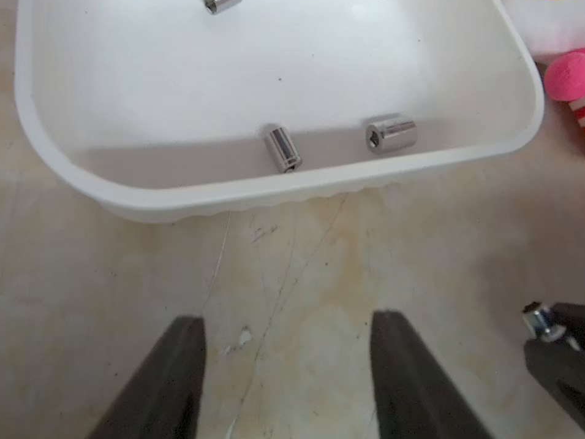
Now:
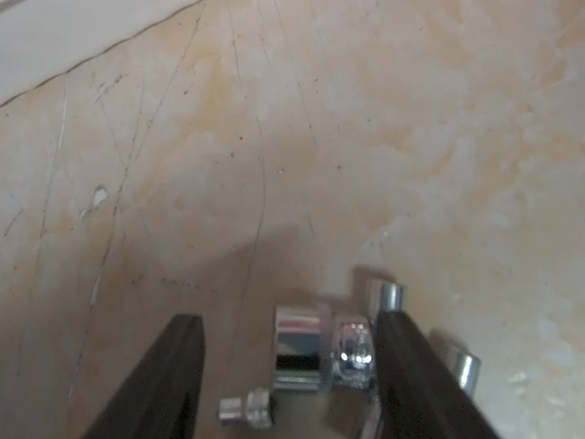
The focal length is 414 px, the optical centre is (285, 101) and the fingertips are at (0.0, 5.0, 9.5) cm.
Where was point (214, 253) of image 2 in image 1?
[335, 427]
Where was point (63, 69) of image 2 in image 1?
[236, 210]
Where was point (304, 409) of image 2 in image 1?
out of view
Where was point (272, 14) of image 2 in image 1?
[398, 220]
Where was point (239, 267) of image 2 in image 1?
out of view
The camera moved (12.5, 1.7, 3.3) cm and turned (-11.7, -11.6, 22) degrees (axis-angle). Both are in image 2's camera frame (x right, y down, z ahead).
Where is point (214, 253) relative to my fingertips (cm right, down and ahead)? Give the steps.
Same point in image 1: (335, 427)
Lens distortion: small
Corrected for the turn = (335, 427) rotated by (11.7, 11.6, -22) degrees = (510, 273)
Parallax in x = 510 - 214 = 296 px
Pixels from centre = 510 - 285 = 225 px
Depth = (focal length * move right - pixels from centre * move ahead) / parallax = (414 * 12.5 - 225 * 3.3) / 296 = (5175 - 742.5) / 296 = 4432.5 / 296 = 15.0 cm
Right of the camera ~ -2.6 cm
Down from the camera ~ 5.2 cm
Offset = (right, down, depth) - fingertips = (-2.6, 5.2, 15.0) - (0.0, 5.0, 9.5) = (-2.6, 0.2, 5.5) cm
Would closing now pinch that exact spot? no
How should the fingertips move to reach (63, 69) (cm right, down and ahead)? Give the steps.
Same point in image 1: (236, 210)
Lens distortion: small
Corrected for the turn = (236, 210) rotated by (11.7, 11.6, -22) degrees = (346, 119)
Parallax in x = 346 - 63 = 283 px
Pixels from centre = 346 - 285 = 61 px
Depth = (focal length * move right - pixels from centre * move ahead) / parallax = (414 * 12.5 - 61 * 3.3) / 283 = (5175 - 201.3) / 283 = 4973.7 / 283 = 17.6 cm
Right of the camera = (x - centre x) * depth / focal length = (63 - 285) * 17.6 / 414 = -9.4 cm
Down from the camera = (y - centre y) * depth / focal length = (69 - 101) * 17.6 / 414 = -1.4 cm
Offset = (right, down, depth) - fingertips = (-9.4, -1.4, 17.6) - (0.0, 5.0, 9.5) = (-9.4, -6.4, 8.1) cm
Would closing now pinch that exact spot? no
